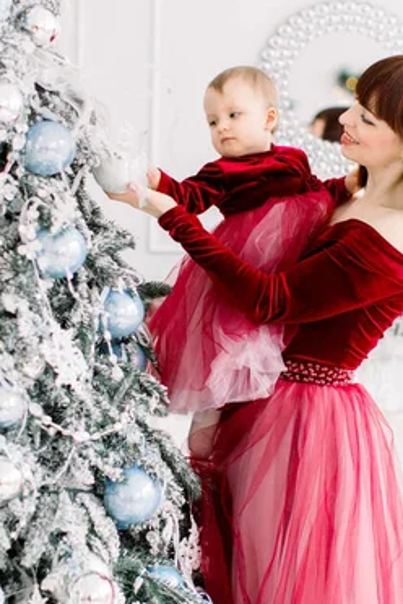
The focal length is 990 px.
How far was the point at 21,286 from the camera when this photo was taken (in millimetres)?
1374

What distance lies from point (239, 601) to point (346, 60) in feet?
6.53

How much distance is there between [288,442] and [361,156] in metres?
0.53

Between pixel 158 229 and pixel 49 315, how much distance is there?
1.77 meters

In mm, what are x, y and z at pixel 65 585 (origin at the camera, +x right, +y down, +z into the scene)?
(-187, 392, 1365)

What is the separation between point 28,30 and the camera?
139 centimetres

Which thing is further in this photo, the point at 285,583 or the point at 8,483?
the point at 285,583

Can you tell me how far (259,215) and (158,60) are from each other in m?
1.48

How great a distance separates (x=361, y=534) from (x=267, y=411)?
277mm

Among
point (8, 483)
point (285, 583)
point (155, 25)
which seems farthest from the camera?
point (155, 25)

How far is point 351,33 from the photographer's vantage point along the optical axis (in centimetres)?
319

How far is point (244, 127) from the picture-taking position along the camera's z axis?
1816 millimetres

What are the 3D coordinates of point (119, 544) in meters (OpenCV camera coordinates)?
(-0.12, 0.37, 1.50)

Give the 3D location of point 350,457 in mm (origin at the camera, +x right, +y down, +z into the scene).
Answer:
(268, 280, 1775)

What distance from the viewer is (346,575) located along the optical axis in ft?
5.66

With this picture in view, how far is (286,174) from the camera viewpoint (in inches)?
72.1

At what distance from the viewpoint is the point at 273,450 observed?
70.0 inches

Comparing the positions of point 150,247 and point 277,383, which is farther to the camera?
point 150,247

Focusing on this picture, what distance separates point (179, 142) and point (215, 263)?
5.14 feet

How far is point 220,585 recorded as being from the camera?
1812 millimetres

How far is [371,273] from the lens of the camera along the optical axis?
167 cm

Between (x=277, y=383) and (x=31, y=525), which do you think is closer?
(x=31, y=525)

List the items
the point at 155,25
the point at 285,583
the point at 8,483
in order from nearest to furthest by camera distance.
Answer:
the point at 8,483 < the point at 285,583 < the point at 155,25
